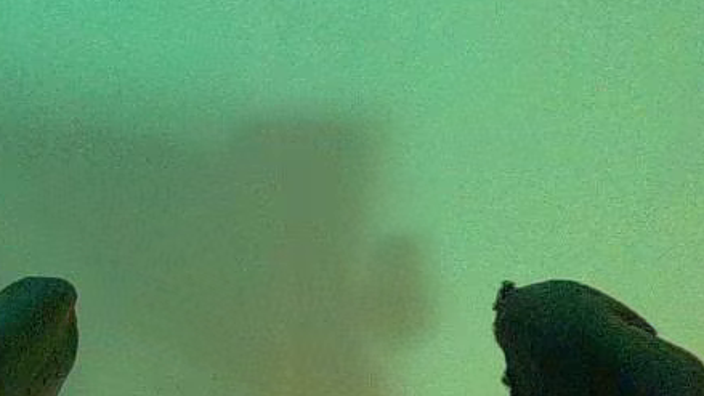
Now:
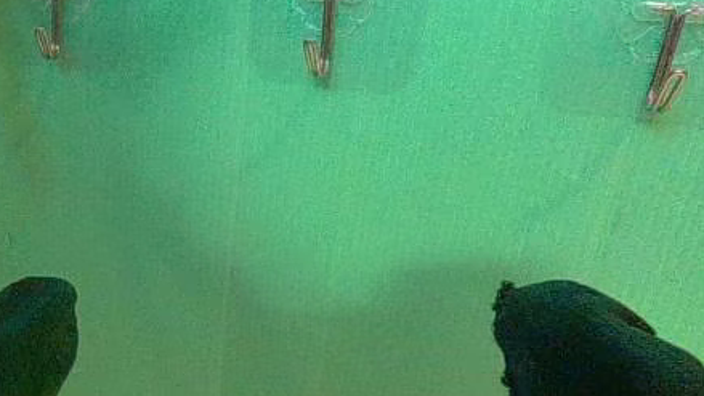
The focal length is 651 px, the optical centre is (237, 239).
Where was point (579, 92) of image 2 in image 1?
out of view
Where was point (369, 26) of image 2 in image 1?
out of view
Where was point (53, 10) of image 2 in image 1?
out of view
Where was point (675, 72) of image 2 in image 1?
out of view
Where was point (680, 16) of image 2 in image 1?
out of view
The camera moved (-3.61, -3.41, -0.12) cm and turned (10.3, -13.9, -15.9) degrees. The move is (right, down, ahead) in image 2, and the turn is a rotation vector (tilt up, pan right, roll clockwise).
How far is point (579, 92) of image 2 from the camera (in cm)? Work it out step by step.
Same point in image 1: out of view, so can't triangulate
Estimated depth ≈ 17.5 cm
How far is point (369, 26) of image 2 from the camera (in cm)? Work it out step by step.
Same point in image 1: out of view, so can't triangulate
Estimated depth ≈ 19.2 cm
